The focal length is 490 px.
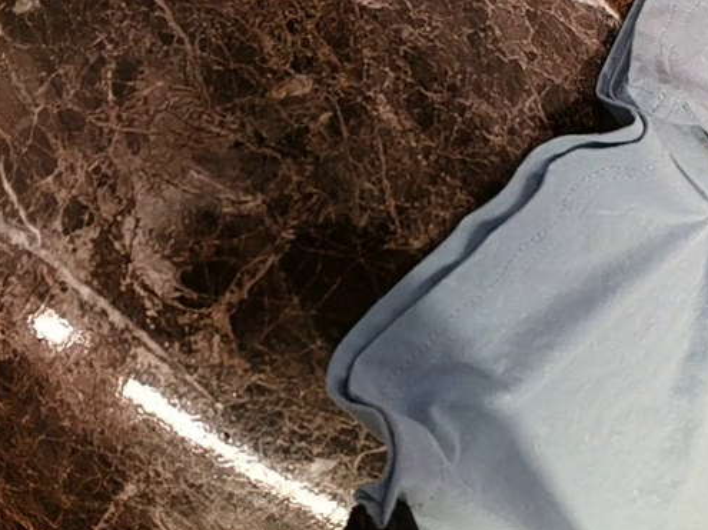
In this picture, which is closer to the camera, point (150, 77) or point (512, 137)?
point (150, 77)

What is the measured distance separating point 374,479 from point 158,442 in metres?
0.074

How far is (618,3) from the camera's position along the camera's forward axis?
0.481 ft

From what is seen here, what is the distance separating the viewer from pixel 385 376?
15.0 cm

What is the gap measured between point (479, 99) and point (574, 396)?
0.114m

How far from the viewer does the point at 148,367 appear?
0.438ft

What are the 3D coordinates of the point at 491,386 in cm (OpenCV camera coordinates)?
(4.6, 4.1, 15.8)

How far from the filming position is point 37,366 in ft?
0.409

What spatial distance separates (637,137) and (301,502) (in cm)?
16.8

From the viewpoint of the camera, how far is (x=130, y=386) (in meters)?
0.133

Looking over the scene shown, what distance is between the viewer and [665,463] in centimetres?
19.6

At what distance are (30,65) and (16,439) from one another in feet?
0.376

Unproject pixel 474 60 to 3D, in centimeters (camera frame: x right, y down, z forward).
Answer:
(3.6, -6.3, 13.8)

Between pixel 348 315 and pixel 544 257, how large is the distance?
67mm

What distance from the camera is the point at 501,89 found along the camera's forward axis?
14.2 cm

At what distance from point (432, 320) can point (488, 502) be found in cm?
8.2

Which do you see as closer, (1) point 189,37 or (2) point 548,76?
(1) point 189,37

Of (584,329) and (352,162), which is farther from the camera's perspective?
(584,329)

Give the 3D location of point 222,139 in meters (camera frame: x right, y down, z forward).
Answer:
(-0.036, -0.034, 0.126)

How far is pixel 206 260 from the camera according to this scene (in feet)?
0.433

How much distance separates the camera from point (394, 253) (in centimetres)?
14.4
